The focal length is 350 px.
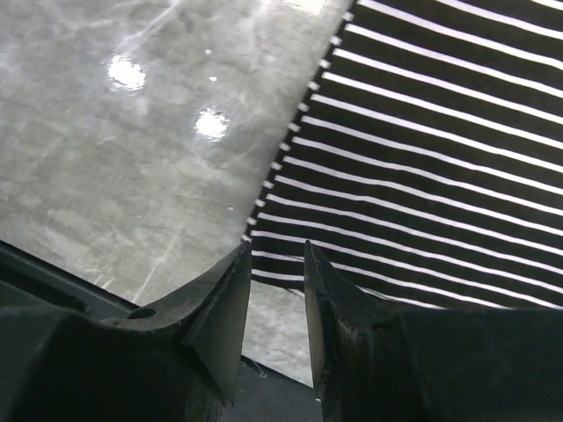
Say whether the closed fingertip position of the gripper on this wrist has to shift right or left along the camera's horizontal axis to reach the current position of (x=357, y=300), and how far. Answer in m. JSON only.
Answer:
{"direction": "right", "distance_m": 0.022}

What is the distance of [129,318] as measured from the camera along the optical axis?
72mm

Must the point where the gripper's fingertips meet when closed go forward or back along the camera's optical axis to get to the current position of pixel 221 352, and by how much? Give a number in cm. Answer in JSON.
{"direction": "back", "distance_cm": 5.5}

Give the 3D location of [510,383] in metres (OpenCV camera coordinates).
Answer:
(0.019, 0.015, 0.029)

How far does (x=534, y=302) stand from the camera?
187 mm

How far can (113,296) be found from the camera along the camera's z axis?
19.4 cm

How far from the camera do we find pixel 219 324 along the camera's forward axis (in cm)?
9.3

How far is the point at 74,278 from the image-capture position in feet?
0.622

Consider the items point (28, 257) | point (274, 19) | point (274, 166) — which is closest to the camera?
point (274, 19)

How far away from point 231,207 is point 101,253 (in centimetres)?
7.7

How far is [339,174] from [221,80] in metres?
0.068

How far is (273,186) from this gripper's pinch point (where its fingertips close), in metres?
0.034

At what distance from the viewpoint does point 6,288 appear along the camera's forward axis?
18.8 centimetres

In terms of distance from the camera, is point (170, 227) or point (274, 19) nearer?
point (274, 19)

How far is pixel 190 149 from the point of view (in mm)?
161

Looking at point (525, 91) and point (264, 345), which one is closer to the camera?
point (525, 91)

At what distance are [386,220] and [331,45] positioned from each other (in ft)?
0.278

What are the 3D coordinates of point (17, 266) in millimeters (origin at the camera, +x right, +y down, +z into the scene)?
(-148, 31, 186)

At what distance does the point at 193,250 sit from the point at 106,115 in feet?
0.250

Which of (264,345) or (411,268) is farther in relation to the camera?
(264,345)

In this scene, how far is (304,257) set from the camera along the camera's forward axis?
0.166 m

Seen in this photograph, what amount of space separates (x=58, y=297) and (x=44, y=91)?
111 millimetres

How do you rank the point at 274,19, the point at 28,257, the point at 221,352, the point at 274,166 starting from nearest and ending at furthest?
the point at 221,352 < the point at 274,19 < the point at 274,166 < the point at 28,257

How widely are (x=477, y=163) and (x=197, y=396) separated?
5.93 inches

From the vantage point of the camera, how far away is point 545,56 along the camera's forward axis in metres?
0.142

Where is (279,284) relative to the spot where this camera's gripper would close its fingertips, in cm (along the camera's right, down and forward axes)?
(0.0, 2.2, 3.8)

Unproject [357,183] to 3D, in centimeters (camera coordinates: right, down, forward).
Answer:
(3.3, -1.2, 16.5)
